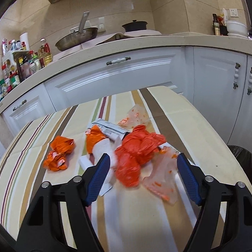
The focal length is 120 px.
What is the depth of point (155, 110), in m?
0.298
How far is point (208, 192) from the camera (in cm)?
6.0
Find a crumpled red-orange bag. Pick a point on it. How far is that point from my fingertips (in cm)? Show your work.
Where the fingertips would meet: pixel (143, 156), depth ~ 13.1 cm
Crumpled red-orange bag: pixel (138, 153), depth ~ 14.7 cm
Ahead = object depth - fingertip depth = 14.7 - 13.1 = 1.6 cm
Right of the fingertips ~ -0.7 cm
Down from the fingertips ~ 0.0 cm
Distance = sqrt(ahead**2 + right**2 + down**2) = sqrt(1.6**2 + (-0.7)**2 + 0.0**2) = 1.7 cm
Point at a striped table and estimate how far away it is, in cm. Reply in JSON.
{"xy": [182, 124], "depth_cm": 24.0}
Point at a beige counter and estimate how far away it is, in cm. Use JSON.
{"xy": [163, 44], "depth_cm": 52.2}
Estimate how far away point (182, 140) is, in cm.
20.3
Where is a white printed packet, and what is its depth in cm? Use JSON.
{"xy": [108, 132], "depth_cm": 22.5}
